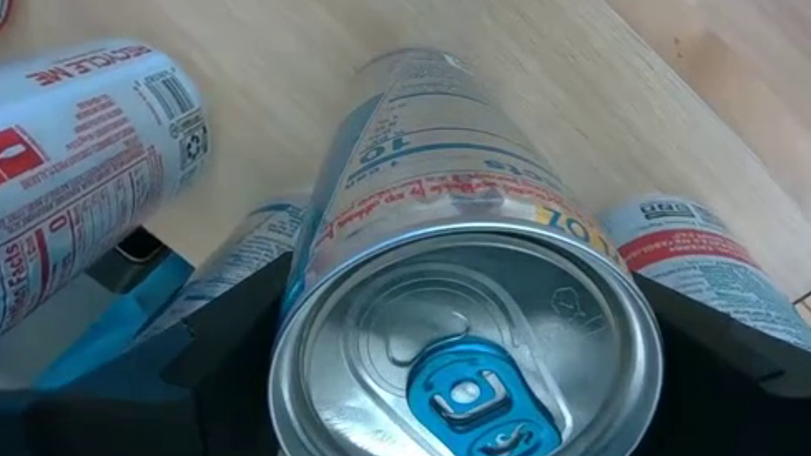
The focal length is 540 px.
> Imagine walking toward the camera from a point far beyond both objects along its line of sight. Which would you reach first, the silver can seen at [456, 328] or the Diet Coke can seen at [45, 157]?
the Diet Coke can
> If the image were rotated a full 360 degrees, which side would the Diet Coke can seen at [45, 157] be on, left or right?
left
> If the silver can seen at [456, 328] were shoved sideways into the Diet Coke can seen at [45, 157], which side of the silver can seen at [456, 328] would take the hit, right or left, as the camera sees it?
left
